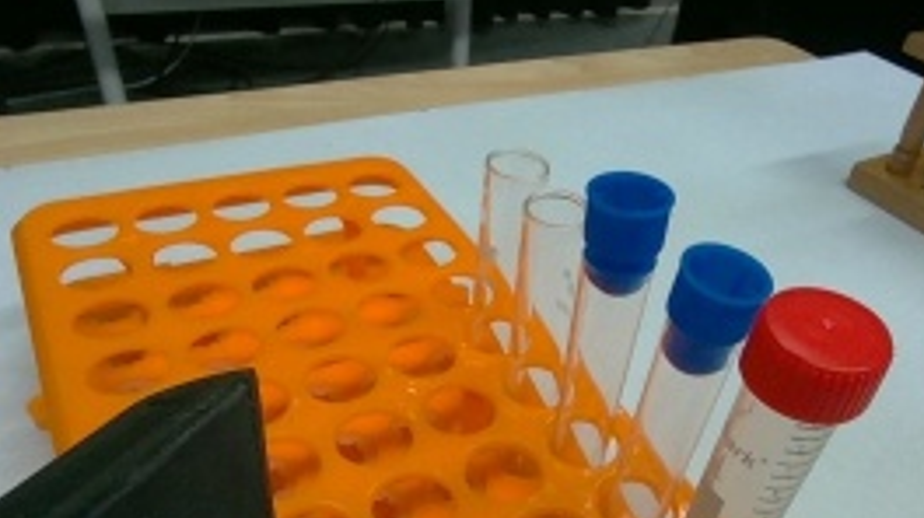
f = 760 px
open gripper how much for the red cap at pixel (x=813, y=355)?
Roughly 19 mm.
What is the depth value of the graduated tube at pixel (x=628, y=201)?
Around 140 mm.
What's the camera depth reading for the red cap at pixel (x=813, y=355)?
The red cap at pixel (x=813, y=355) sits about 108 mm away.
